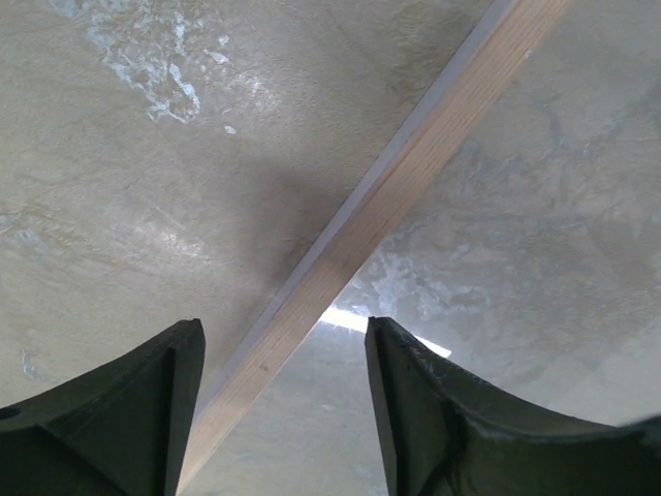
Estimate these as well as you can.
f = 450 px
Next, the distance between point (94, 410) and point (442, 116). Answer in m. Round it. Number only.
0.12
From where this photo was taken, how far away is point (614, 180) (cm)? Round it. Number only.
17
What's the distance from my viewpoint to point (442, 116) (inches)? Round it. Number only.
5
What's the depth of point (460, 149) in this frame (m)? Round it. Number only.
0.17
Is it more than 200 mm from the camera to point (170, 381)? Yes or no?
no
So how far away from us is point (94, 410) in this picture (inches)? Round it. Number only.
3
